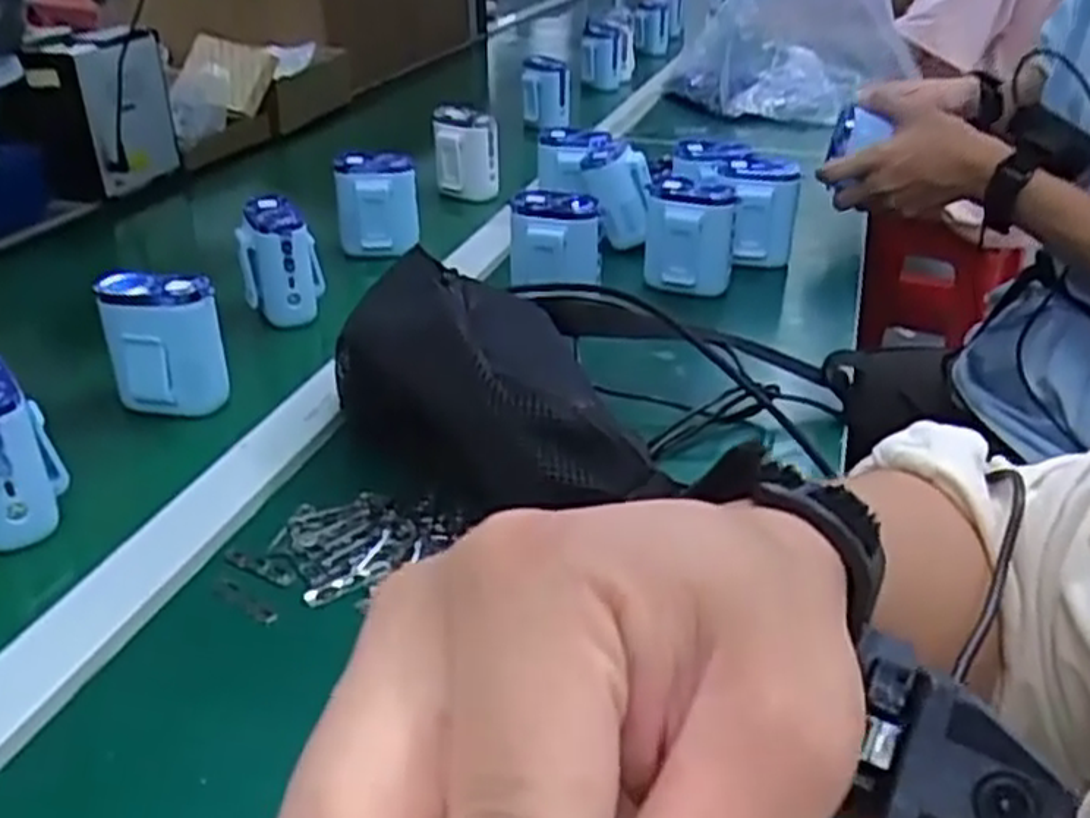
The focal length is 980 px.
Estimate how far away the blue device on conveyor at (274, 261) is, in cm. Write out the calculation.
Endpoints: (271, 193), (293, 328)
Real size ≈ 10.2 cm
Apparent size = √((293 - 271)² + (328 - 193)²) = 137 px
Distance from the camera = focal length · real size / apparent size = 980 · 10.2 / 137 = 73.0 cm
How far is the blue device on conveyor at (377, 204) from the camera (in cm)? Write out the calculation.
Endpoints: (377, 152), (377, 258)
Real size ≈ 9.2 cm
Apparent size = 258 - 152 = 106 px
Distance from the camera = focal length · real size / apparent size = 980 · 9.2 / 106 = 85.1 cm
